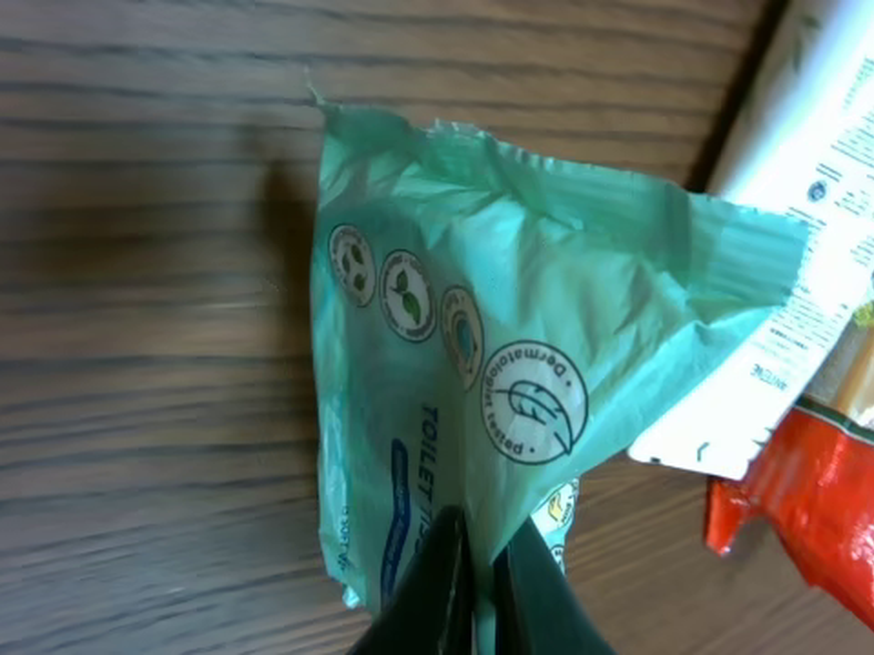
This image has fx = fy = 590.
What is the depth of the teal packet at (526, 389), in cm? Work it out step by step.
True span ≈ 5.2 cm
Edges: (498, 552), (567, 162)
Span in pixels = sqrt((567 - 498)^2 + (552 - 162)^2) = 396 px
Depth = focal length * true span / span in pixels = 590 * 5.2 / 396 = 7.7 cm
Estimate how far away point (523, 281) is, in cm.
7.7
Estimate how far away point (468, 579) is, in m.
0.08
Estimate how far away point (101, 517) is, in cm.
13.3
